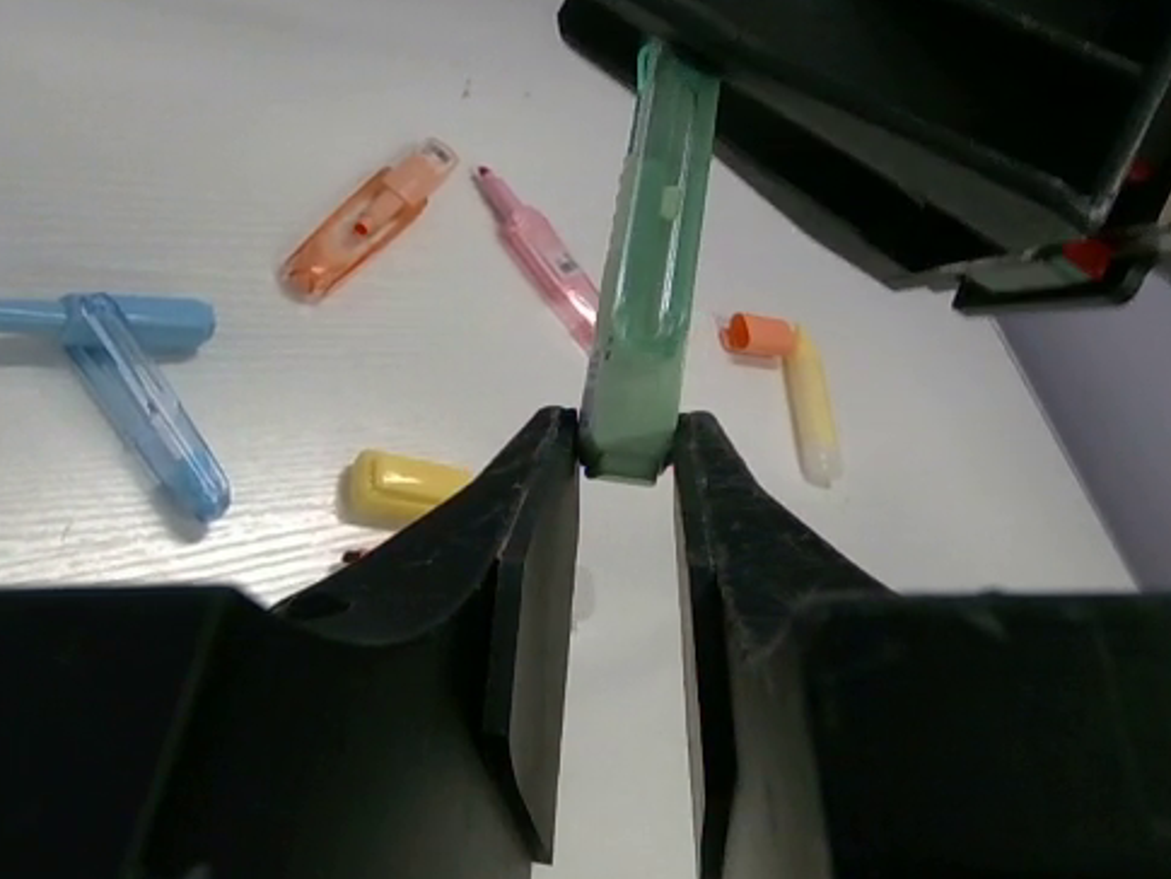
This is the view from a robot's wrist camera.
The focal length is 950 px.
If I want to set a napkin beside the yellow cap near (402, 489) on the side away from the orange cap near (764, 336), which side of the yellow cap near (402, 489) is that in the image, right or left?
left

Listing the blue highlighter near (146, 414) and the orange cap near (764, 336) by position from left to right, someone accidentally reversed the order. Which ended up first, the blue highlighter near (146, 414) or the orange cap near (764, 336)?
the orange cap

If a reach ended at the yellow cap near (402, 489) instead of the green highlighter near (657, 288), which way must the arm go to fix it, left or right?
right

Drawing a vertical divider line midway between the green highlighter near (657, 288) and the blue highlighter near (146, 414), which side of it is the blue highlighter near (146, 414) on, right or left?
left

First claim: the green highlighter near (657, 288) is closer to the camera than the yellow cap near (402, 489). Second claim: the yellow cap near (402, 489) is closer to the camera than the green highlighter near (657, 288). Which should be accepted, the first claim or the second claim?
the first claim

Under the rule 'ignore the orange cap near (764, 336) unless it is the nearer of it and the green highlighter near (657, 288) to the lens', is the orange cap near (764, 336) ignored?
yes

